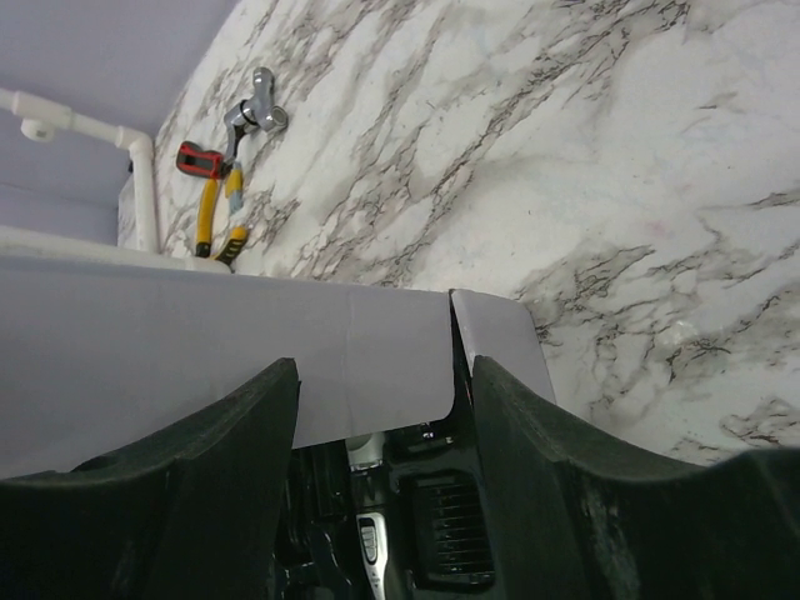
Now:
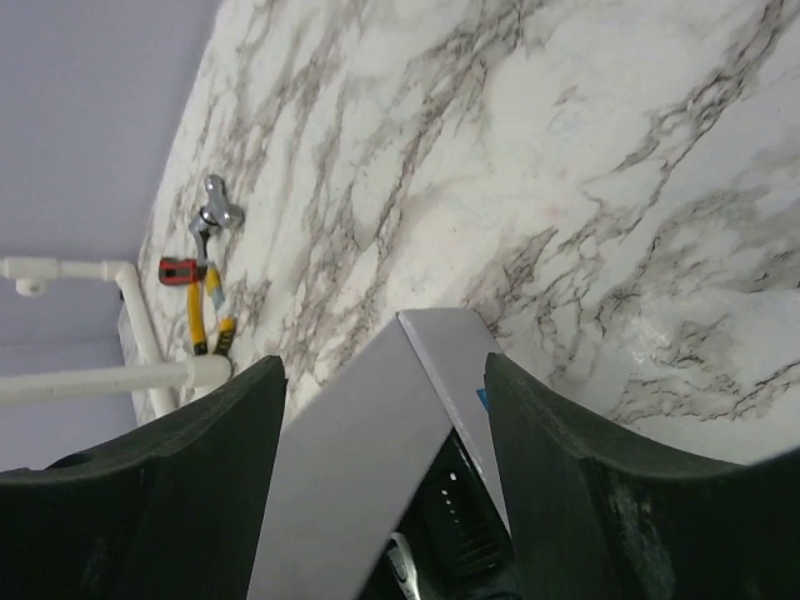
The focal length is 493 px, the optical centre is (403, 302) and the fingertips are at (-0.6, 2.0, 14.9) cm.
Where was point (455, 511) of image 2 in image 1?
[446, 515]
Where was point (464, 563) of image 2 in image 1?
[445, 571]
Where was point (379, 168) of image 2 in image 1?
[460, 117]
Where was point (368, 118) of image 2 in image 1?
[463, 56]
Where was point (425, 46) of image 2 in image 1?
out of view
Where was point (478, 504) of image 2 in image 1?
[481, 518]
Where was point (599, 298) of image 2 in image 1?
[679, 340]
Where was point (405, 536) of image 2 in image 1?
[385, 521]
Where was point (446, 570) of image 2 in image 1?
[422, 569]
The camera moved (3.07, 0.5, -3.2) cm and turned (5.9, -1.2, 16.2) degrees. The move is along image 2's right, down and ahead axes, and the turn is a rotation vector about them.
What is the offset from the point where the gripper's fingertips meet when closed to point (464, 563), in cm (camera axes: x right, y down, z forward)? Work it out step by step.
Match in image 1: (445, 571)
Lens distortion: small
Without the rotation = (445, 571) rotated by (-5.9, 1.2, -16.2) degrees = (544, 615)
Disparity in x = 544 - 464 = 80 px
Pixels from centre = 544 - 403 = 141 px
Depth = (focal length * move right - pixels from centre * move ahead) / disparity = (493 * 3.07 - 141 * (-3.2)) / 80 = (1513.51 - (-451.2)) / 80 = 1964.71 / 80 = 24.6 cm
Right of the camera = (x - centre x) * depth / focal length = (464 - 403) * 24.6 / 493 = 3.0 cm
Down from the camera = (y - centre y) * depth / focal length = (563 - 302) * 24.6 / 493 = 13.0 cm
Offset = (right, down, depth) - fingertips = (3.0, 13.0, 24.6) - (-0.6, 2.0, 14.9) = (3.6, 11.0, 9.7) cm
Between the fingers? no
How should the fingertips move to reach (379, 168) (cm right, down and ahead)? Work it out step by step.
Match in image 1: (460, 117)
Lens distortion: small
Without the rotation = (460, 117) rotated by (-5.9, 1.2, -16.2) degrees = (423, 163)
Disparity in x = 423 - 379 = 44 px
Pixels from centre = 423 - 403 = 20 px
Depth = (focal length * move right - pixels from centre * move ahead) / disparity = (493 * 3.07 - 20 * (-3.2)) / 44 = (1513.51 - (-64)) / 44 = 1577.51 / 44 = 35.9 cm
Right of the camera = (x - centre x) * depth / focal length = (379 - 403) * 35.9 / 493 = -1.7 cm
Down from the camera = (y - centre y) * depth / focal length = (168 - 302) * 35.9 / 493 = -9.8 cm
Offset = (right, down, depth) - fingertips = (-1.7, -9.8, 35.9) - (-0.6, 2.0, 14.9) = (-1.1, -11.8, 21.0) cm
Between the fingers? no
